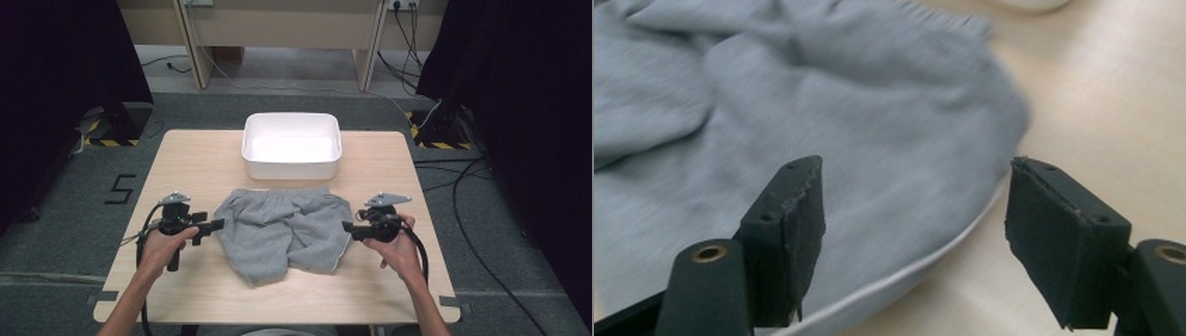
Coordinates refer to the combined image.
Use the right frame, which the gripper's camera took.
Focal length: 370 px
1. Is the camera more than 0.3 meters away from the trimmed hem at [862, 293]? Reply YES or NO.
NO
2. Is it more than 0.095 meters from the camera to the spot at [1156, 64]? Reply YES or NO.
YES
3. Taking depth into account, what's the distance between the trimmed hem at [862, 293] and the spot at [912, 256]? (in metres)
about 0.028 meters
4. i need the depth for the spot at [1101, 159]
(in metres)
about 0.193 meters
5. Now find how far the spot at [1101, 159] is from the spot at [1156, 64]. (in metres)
about 0.081 meters
